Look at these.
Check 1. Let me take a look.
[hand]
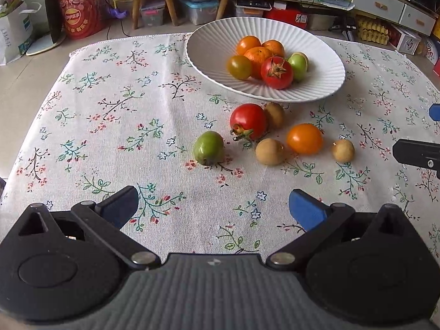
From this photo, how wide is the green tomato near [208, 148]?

0.028 meters.

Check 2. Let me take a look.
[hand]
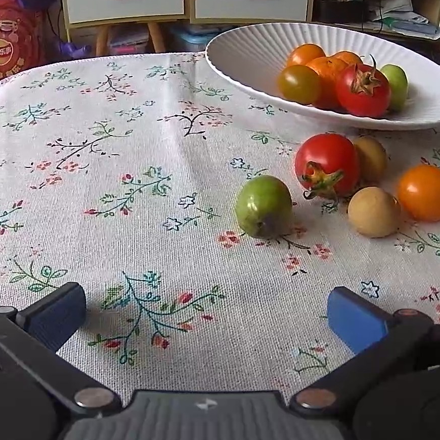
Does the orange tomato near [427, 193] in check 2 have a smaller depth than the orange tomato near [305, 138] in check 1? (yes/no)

Yes.

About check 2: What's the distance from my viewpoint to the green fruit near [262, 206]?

0.169 meters.

